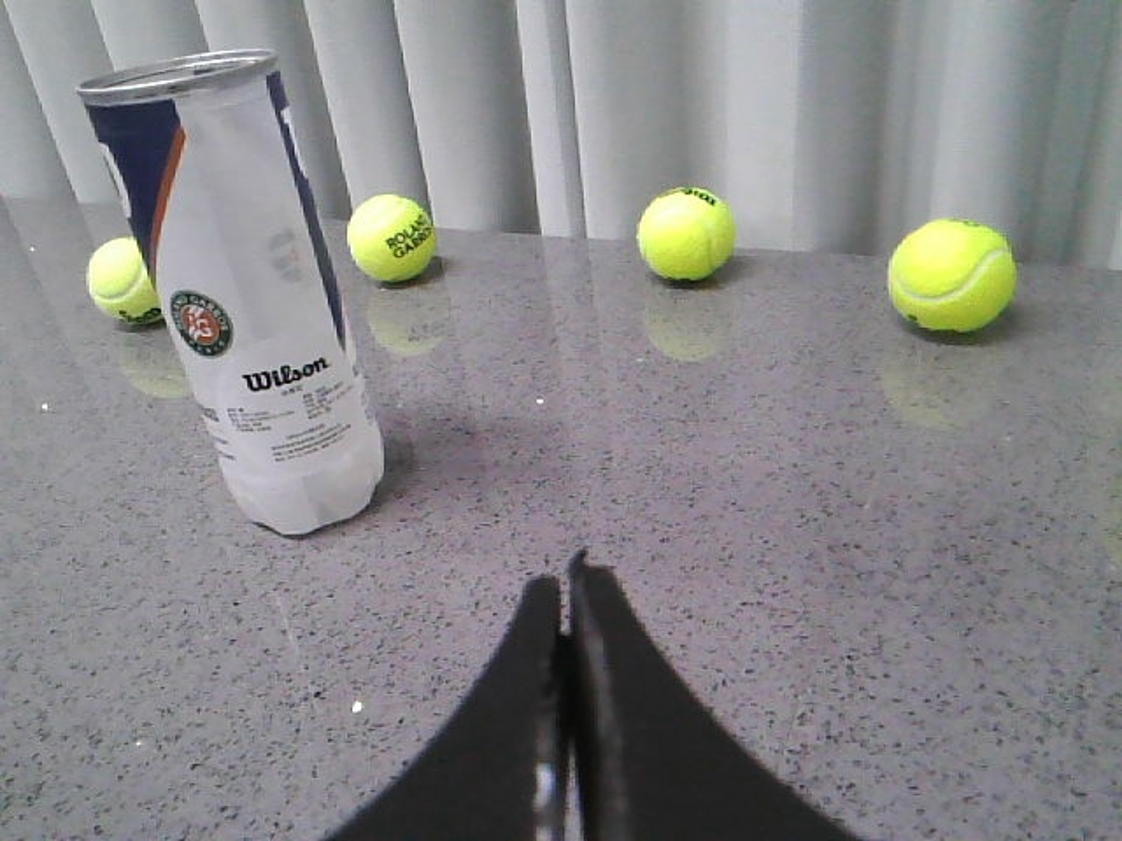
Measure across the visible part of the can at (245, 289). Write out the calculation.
Real size ~ 6.9 cm
Opposite edges: (167, 318), (330, 259)
Size in the image = sqrt((330 - 167)**2 + (318 - 259)**2) = 173 px
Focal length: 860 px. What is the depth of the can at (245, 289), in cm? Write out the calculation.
Depth = focal length * real size / size in the image = 860 * 6.9 / 173 = 34.3 cm
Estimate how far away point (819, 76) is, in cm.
60.1
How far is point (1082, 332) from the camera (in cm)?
50.6
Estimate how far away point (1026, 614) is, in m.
0.326
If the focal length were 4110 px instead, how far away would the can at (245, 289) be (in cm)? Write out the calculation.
Depth = focal length * real size / size in the image = 4110 * 6.9 / 173 = 163.9 cm
